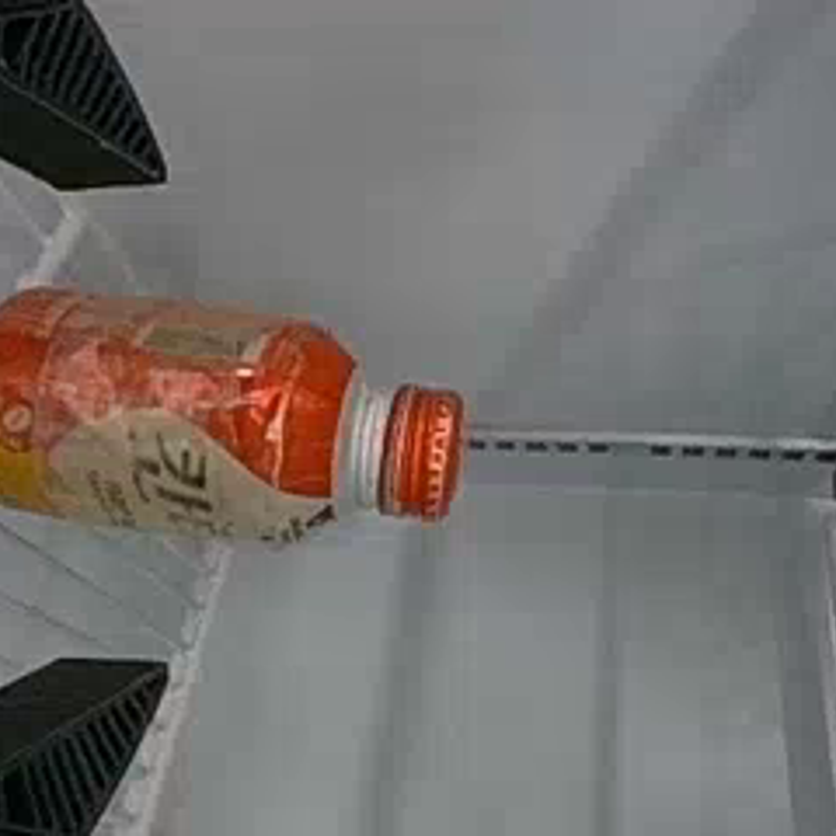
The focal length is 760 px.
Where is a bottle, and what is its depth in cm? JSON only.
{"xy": [172, 416], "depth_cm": 18.6}
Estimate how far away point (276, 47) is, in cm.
20.3
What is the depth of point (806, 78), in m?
0.191
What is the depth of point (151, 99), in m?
0.221
